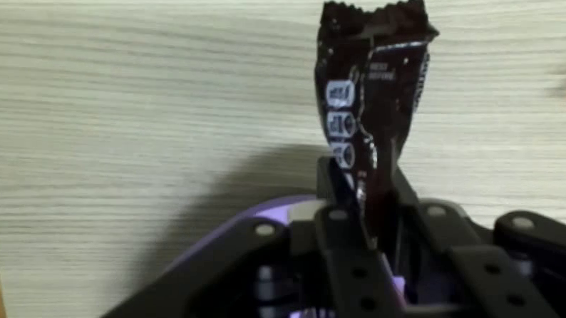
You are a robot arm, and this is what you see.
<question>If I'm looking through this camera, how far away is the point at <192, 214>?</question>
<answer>28.2 cm.</answer>
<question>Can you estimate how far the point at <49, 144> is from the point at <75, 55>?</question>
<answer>5.0 cm.</answer>
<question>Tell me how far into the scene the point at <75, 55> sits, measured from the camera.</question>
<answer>24.1 cm.</answer>
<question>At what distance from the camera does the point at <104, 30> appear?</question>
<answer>23.7 cm.</answer>
